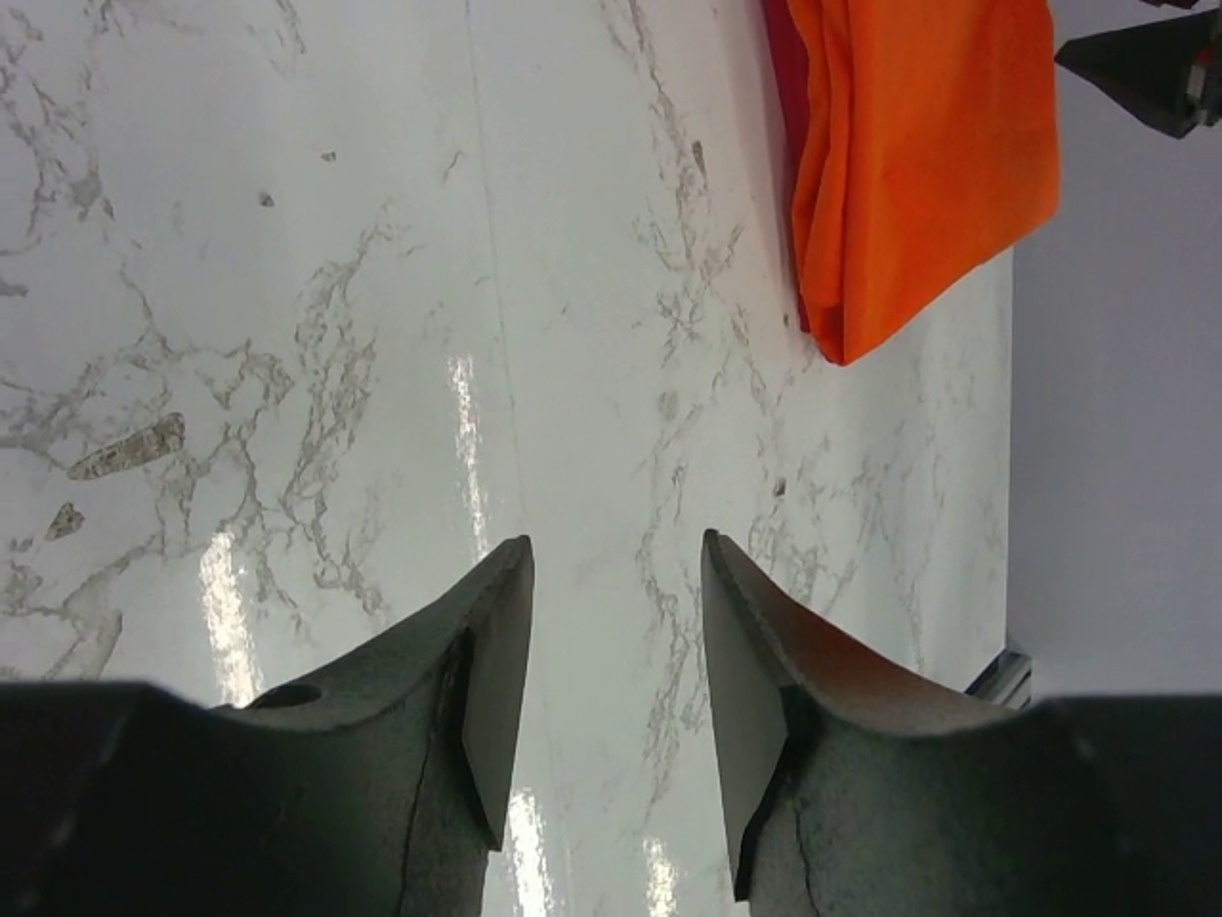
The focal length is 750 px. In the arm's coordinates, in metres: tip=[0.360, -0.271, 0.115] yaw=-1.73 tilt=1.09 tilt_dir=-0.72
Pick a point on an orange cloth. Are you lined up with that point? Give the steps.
Orange cloth: at (930, 163)
Going straight down, the gripper lands at: (368, 516)
Gap right in the image ≈ 0.272 m
Gap up in the image ≈ 0.160 m
Image right, in the arm's axes = (cos(yaw), sin(yaw)) = (cos(-1.73), sin(-1.73)) = (-0.159, -0.987)
Image up, in the arm's axes = (-sin(yaw), cos(yaw)) = (0.987, -0.159)
Move = gap right × image right + gap up × image up = 0.272 × (-0.159, -0.987) + 0.160 × (0.987, -0.159) = (0.115, -0.294) m
Target = tip + move = (0.360, -0.271) + (0.115, -0.294) = (0.475, -0.565) m
Distance to move = √(0.115² + (-0.294)²) = 0.316 m
Lined up (within 0.02 m)? 0.316 ≥ 0.02, so no
